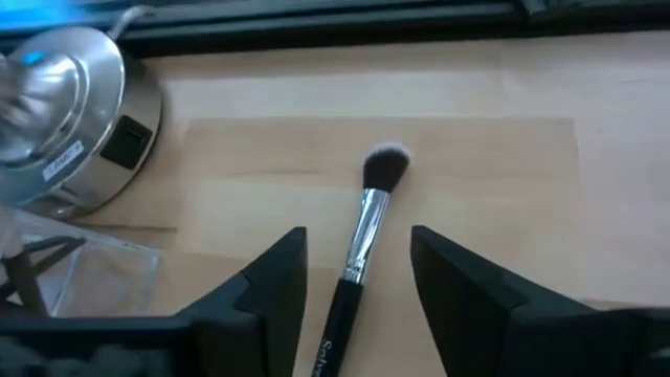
- hand lined up w/ the brush at column 365, row 226 to within 50 mm?
- Yes.
- Ignoring left-right and up-down, how far ahead of the fingers along the gripper's axis is the brush at column 365, row 226? Use mm.
- 56 mm in the pointing direction.
